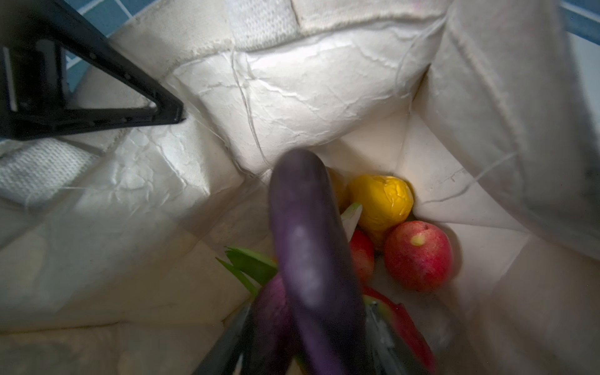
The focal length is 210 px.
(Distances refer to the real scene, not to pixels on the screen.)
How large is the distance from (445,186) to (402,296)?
0.359 ft

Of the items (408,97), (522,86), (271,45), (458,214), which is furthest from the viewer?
(458,214)

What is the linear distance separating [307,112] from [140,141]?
11.2 centimetres

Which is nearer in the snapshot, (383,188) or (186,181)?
(186,181)

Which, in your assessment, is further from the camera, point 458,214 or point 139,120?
point 458,214

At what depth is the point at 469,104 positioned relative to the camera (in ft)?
0.290

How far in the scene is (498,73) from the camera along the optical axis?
0.236ft

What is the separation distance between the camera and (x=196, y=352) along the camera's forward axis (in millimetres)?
207

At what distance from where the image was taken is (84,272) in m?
0.130

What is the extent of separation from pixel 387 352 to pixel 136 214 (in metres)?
0.155

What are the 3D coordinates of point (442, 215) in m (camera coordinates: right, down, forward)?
(0.137, 0.019, 0.210)

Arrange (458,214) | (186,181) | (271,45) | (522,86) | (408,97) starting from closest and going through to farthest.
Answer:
1. (522,86)
2. (271,45)
3. (408,97)
4. (186,181)
5. (458,214)

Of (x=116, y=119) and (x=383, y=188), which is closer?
(x=116, y=119)

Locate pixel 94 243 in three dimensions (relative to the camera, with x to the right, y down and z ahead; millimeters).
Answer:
(-127, 27, 127)

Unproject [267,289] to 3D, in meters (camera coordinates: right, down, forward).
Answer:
(-0.017, 0.040, 0.097)

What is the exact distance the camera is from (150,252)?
0.153m

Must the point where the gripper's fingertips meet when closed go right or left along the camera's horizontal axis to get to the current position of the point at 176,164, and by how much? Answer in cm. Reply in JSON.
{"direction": "left", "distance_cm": 9.0}

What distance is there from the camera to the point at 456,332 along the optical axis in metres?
0.181

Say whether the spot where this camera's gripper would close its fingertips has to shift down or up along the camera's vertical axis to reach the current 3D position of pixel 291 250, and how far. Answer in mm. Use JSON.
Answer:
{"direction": "up", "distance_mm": 30}

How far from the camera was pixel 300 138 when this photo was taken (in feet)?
0.516

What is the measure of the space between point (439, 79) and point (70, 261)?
21.7 cm

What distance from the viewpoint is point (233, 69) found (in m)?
0.120

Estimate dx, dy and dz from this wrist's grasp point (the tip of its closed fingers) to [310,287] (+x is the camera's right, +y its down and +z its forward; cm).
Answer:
(0.3, -1.9, -1.7)

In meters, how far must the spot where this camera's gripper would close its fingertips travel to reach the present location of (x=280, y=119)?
0.110

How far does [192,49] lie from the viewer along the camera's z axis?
11.5 centimetres

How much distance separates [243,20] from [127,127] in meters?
0.100
